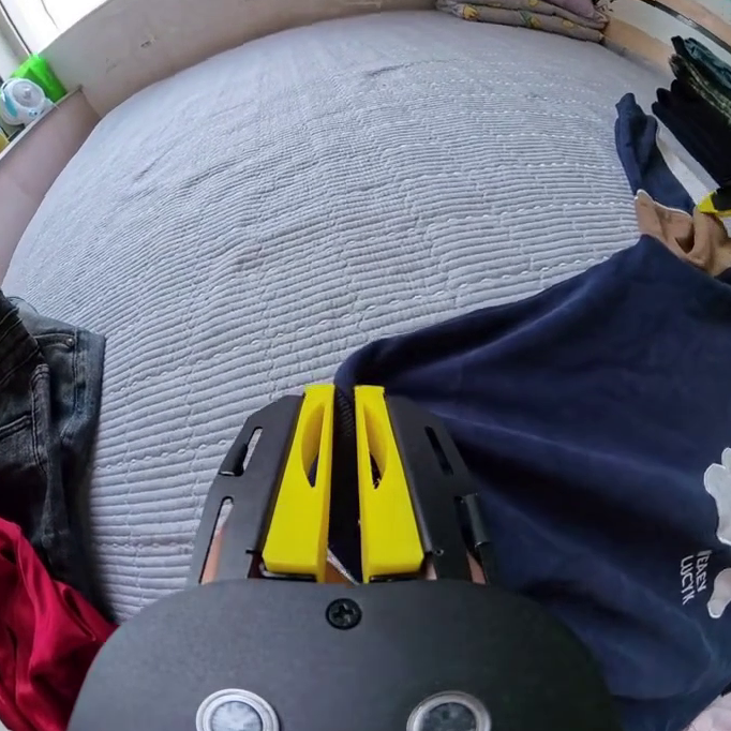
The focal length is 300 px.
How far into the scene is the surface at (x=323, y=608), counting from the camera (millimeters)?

44 mm

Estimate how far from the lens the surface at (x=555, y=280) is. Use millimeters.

208 mm

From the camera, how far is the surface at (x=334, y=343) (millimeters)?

210 mm

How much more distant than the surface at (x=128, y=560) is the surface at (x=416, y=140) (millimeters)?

134 mm

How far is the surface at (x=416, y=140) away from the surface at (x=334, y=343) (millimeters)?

276 mm

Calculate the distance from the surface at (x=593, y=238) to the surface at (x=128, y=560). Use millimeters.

490 mm

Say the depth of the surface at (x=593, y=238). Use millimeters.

221 mm

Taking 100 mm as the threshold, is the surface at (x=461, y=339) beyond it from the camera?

yes

